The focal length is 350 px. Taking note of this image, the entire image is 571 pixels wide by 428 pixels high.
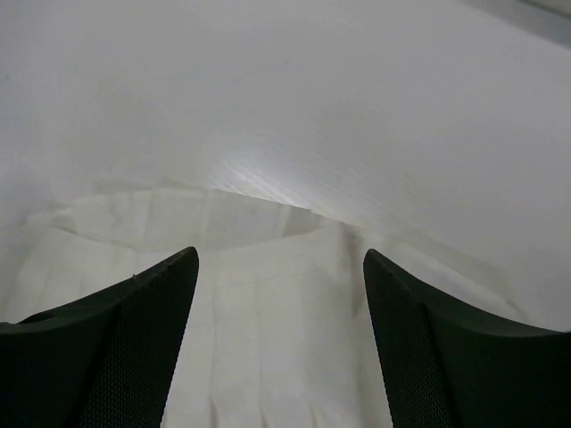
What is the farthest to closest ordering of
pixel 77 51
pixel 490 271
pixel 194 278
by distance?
pixel 77 51 > pixel 490 271 > pixel 194 278

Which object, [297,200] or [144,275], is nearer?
[144,275]

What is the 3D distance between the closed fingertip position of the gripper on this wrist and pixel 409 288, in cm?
6.3

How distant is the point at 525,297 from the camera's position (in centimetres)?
23.0

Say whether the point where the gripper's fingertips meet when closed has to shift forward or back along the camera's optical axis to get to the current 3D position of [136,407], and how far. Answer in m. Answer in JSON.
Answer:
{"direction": "back", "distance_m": 0.056}

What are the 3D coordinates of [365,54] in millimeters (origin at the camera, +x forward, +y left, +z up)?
(287, -59, 129)

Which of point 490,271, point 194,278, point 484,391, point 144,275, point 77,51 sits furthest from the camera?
point 77,51

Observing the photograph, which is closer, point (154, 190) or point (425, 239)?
point (425, 239)

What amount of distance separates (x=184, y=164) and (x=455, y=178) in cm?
23.1

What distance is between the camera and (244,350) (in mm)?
267

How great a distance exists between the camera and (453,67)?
0.866ft

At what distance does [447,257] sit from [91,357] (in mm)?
231

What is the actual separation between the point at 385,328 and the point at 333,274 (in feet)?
0.508

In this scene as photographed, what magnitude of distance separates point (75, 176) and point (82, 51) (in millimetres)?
147

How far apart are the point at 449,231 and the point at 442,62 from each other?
13.0 cm

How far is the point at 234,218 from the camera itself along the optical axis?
298 millimetres

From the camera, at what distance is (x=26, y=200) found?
38.1 centimetres

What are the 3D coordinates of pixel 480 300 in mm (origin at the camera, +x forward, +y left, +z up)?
(237, -128, -61)

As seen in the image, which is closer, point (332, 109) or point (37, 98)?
point (332, 109)

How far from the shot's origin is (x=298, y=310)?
0.271 meters

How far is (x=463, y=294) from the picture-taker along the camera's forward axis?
0.790 feet

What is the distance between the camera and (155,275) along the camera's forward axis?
4.30 inches

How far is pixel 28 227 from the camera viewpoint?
373 millimetres

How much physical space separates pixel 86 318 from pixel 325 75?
0.269 meters

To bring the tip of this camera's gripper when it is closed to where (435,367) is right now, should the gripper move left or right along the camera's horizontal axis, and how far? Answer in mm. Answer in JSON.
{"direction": "right", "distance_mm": 36}

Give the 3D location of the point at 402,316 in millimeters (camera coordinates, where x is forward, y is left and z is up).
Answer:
(97, -30, -29)

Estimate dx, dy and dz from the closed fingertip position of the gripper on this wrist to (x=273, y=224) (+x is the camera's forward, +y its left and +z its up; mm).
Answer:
(139, 11, 9)
